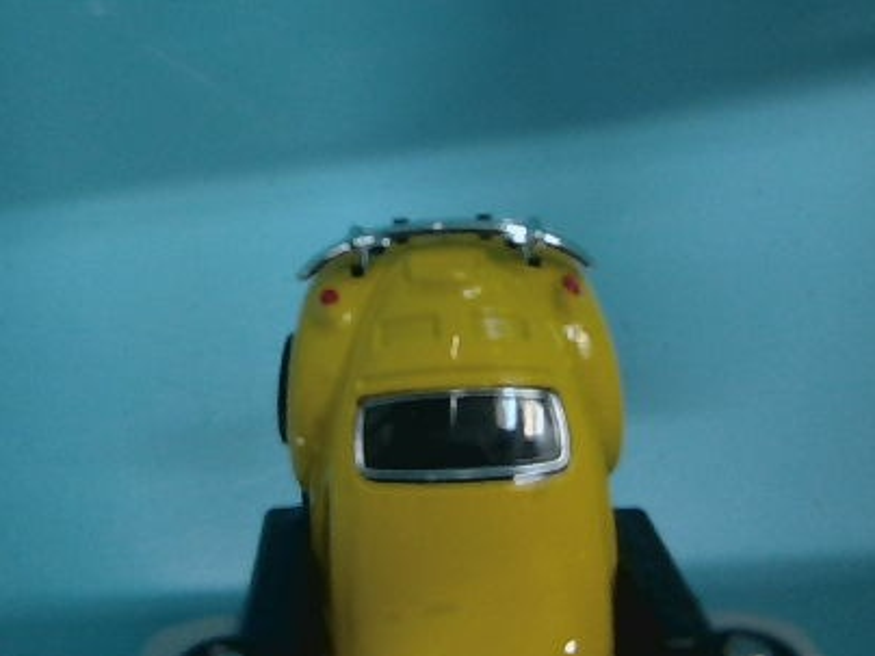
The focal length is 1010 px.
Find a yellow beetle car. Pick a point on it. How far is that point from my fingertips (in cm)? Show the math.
Where the fingertips would meet: at (455, 566), depth ≈ 16.0 cm
Yellow beetle car: at (451, 392), depth ≈ 12.5 cm
Forward = object depth − fingertip depth = 12.5 − 16.0 = -3.5 cm
Right of the fingertips ≈ -0.3 cm
Down from the fingertips ≈ -3.4 cm
Distance = √(forward² + right² + down²) = √((-3.5)² + (-0.3)² + (-3.4)²) = 4.9 cm
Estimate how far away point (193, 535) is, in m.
0.238
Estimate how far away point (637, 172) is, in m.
0.202
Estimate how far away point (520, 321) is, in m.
0.132
